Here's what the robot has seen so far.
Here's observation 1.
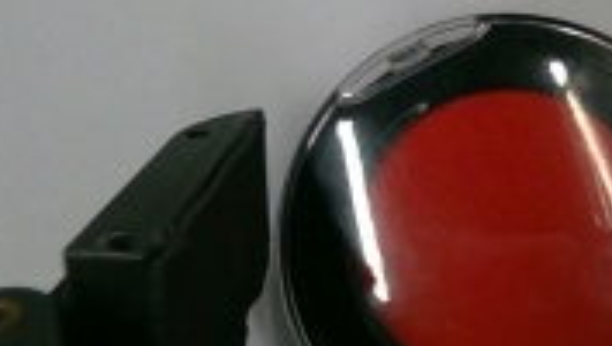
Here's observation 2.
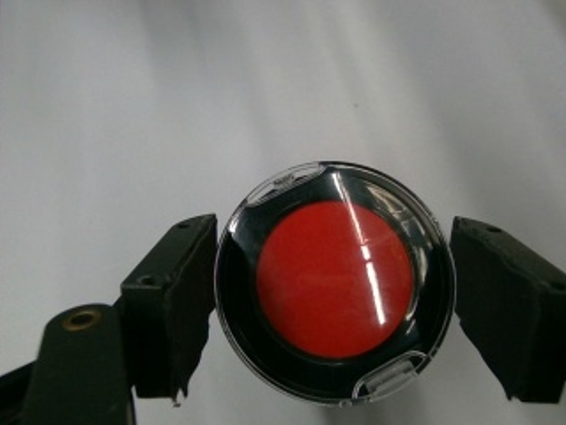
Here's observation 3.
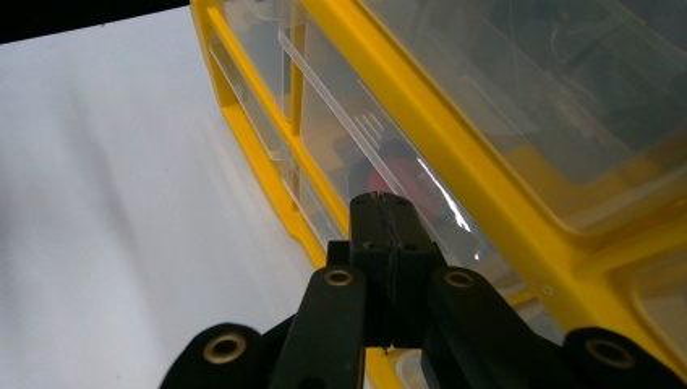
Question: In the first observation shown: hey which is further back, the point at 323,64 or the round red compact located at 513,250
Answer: That's the point at 323,64.

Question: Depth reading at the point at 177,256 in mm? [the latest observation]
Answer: The point at 177,256 sits about 278 millimetres away.

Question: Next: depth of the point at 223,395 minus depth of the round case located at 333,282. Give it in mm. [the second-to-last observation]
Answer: My estimate is 54 millimetres.

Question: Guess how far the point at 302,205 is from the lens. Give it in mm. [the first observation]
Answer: The point at 302,205 sits about 90 millimetres away.

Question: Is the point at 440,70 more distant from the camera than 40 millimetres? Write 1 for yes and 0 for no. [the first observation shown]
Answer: 1

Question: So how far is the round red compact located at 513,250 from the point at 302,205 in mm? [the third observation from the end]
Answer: Approximately 25 millimetres.

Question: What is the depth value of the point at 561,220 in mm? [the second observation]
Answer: Looks like 143 millimetres.

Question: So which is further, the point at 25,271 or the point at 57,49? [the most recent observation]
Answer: Probably the point at 57,49.

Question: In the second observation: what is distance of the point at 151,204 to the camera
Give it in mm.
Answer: Approximately 169 millimetres.

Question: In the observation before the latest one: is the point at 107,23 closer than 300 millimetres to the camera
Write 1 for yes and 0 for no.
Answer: 1

